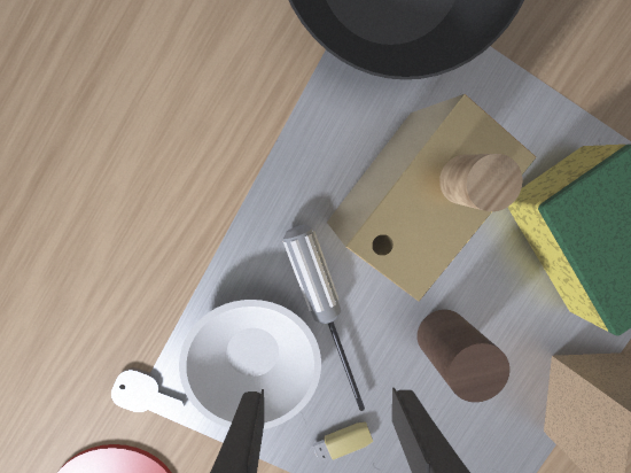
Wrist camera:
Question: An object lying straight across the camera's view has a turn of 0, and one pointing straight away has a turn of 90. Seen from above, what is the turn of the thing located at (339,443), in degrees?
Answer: 21 deg.

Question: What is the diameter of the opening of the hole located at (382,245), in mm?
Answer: 10 mm.

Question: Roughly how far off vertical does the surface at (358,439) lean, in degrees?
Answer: 88 deg.

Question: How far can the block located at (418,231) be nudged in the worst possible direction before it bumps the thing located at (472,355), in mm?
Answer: 49 mm.

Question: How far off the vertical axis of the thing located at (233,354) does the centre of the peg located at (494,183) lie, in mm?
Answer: 151 mm.

